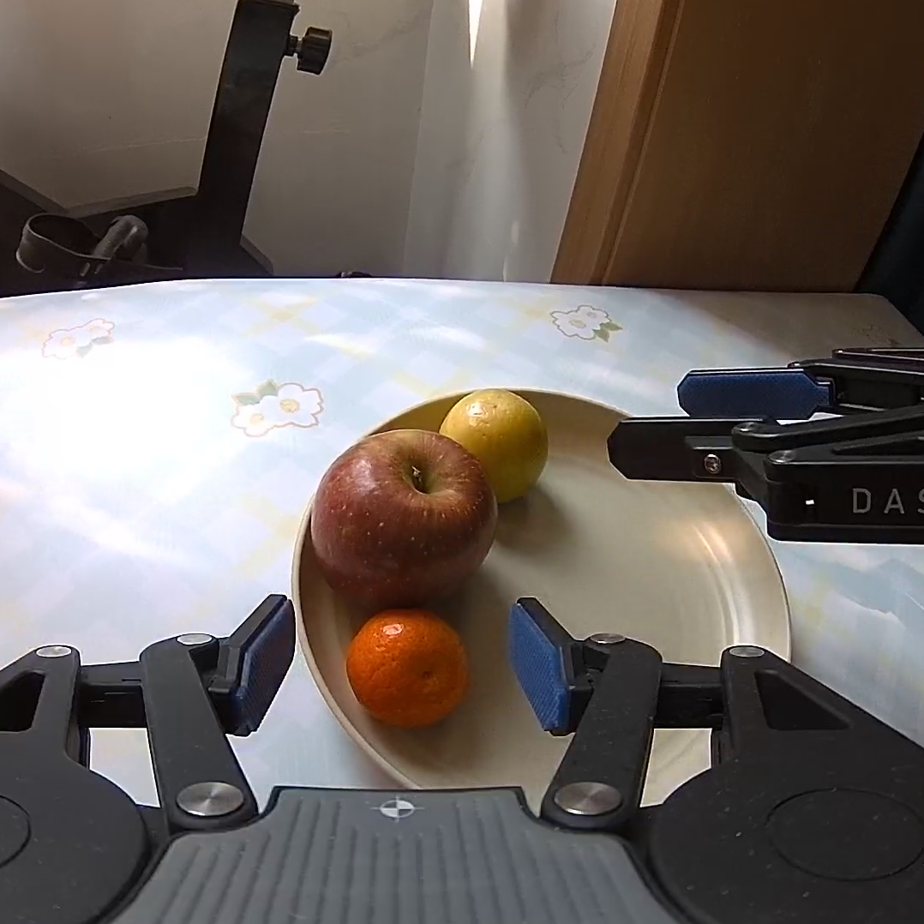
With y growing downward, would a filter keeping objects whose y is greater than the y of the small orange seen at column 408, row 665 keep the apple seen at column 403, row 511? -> no
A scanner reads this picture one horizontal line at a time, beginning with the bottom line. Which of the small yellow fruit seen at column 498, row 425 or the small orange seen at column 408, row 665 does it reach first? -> the small orange
